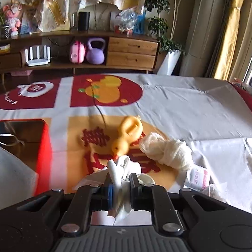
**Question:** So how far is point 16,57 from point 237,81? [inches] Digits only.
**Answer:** 69.1

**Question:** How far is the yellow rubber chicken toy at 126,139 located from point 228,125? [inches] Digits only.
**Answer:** 13.9

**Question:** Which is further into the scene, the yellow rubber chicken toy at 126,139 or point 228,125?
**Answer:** point 228,125

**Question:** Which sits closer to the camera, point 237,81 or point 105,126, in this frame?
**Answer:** point 105,126

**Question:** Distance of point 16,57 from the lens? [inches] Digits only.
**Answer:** 52.4

